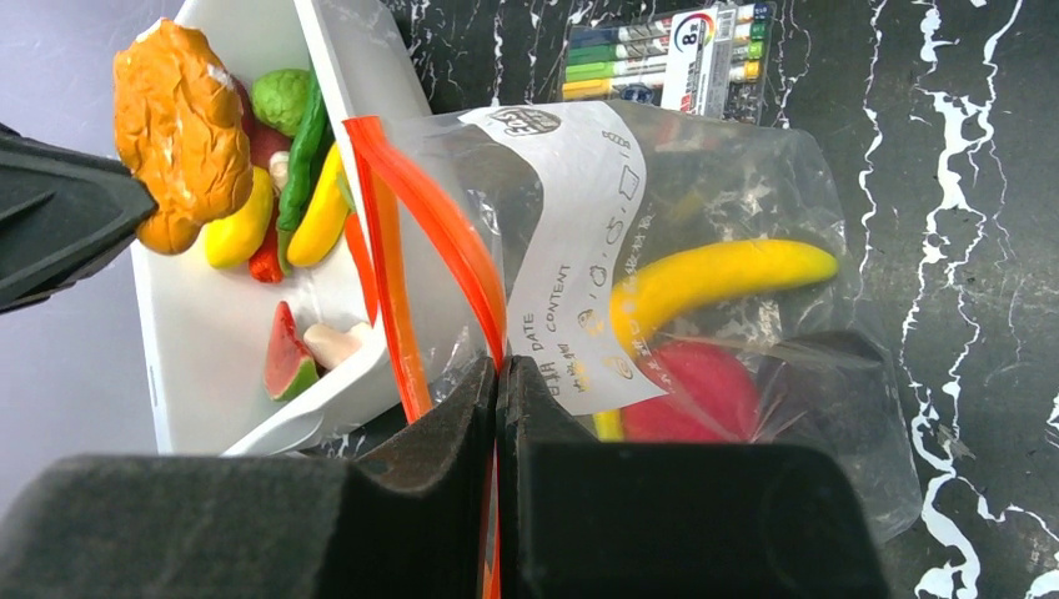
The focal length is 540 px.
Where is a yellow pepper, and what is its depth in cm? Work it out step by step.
Position in the image: (236, 231)
Opposite edges: (209, 264), (271, 187)
Size in the image = √((271 - 209)² + (264 - 187)²) = 99 px
Real size ≈ 9.9 cm
Depth = focal length × real size / size in the image = 540 × 9.9 / 99 = 54.0 cm
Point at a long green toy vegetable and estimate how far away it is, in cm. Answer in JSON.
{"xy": [314, 119], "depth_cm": 53.7}
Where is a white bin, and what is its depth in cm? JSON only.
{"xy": [207, 308], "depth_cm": 52.4}
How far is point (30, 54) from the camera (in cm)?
53.2
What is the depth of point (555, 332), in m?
0.169
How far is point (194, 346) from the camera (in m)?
0.498
